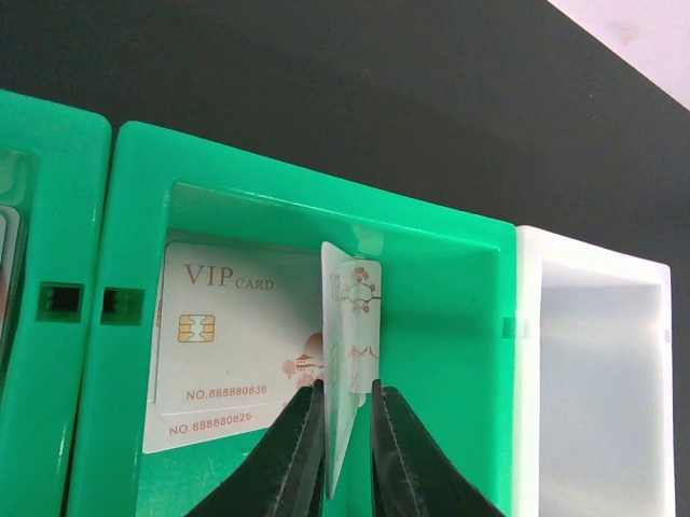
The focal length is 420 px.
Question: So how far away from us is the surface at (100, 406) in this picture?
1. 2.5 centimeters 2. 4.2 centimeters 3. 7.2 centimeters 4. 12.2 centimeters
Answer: 3

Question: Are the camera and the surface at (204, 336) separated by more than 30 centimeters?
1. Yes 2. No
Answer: 2

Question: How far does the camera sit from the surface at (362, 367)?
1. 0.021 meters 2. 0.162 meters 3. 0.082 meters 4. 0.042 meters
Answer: 2

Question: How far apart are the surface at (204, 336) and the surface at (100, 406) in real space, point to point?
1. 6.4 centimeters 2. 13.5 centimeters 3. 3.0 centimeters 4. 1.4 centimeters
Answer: 1

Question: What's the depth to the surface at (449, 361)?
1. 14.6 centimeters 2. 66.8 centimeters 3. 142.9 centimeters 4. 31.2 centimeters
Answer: 1

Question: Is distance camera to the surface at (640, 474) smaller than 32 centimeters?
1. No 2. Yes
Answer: 2

